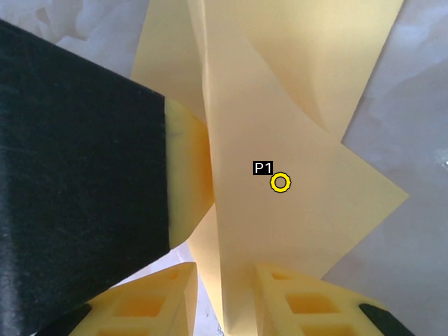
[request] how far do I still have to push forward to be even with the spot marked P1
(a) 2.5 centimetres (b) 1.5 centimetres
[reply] b
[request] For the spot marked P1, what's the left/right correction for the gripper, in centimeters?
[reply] right by 1.9 centimetres
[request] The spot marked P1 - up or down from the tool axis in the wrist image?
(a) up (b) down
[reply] a
